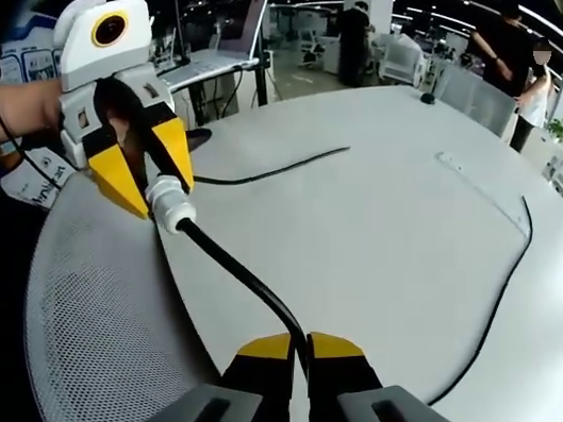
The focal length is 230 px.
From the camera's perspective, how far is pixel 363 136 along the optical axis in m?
0.483

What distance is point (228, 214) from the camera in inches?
13.19

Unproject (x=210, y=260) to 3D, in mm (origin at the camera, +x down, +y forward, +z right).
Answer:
(65, 281, -94)

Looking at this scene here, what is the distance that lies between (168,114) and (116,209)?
0.744 ft

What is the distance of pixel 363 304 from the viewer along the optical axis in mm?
229

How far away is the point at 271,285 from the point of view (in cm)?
25.4

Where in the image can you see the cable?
(237, 269)

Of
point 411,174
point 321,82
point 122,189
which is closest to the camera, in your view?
point 122,189

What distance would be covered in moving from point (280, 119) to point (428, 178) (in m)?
0.381

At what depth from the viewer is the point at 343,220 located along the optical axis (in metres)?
0.316

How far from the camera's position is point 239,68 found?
0.492m

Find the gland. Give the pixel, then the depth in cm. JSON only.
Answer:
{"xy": [169, 203], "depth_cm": 10.2}

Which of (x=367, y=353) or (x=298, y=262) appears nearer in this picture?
(x=367, y=353)

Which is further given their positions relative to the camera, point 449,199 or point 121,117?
point 449,199

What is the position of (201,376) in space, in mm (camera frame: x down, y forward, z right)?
(177, 184, -90)

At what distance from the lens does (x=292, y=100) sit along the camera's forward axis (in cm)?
64.7

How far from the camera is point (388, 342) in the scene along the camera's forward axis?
0.638 ft

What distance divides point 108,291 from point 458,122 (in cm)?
106.1

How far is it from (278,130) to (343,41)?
136.97 inches
